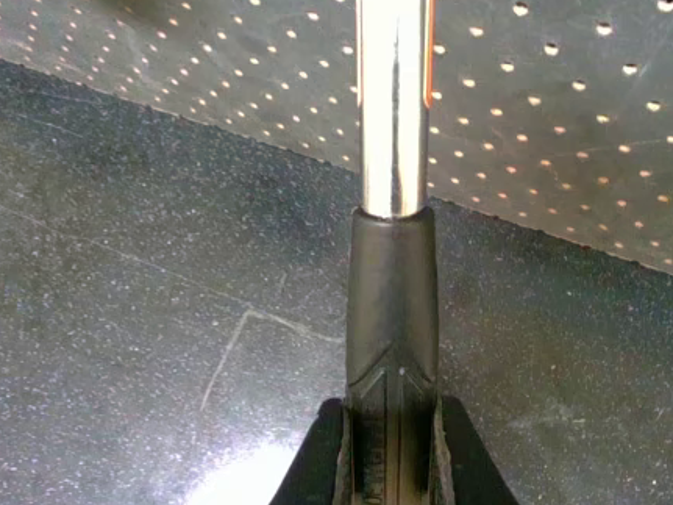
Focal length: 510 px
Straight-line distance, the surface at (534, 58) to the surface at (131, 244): 9.8 in.
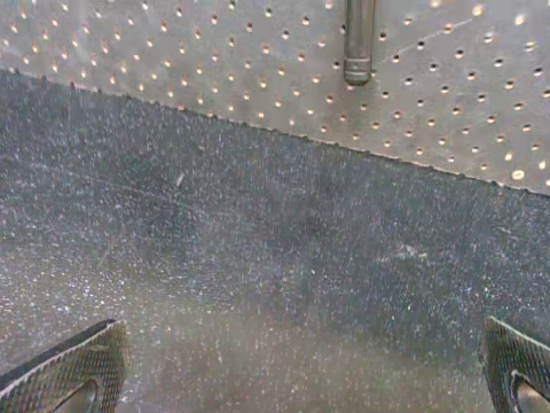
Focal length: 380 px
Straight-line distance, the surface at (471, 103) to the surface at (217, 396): 9.4 in.
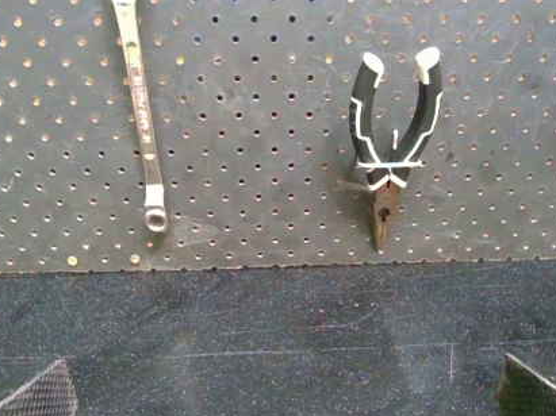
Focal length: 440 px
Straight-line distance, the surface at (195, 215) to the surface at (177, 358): 4.5 in.
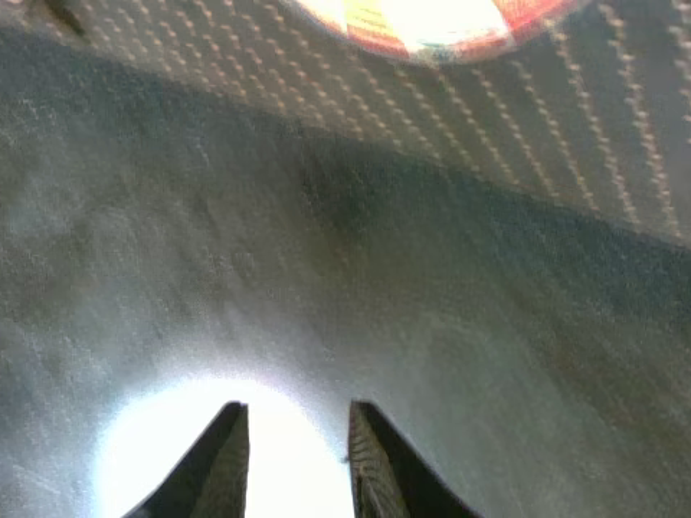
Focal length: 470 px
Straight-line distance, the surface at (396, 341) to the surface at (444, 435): 2.4 in.
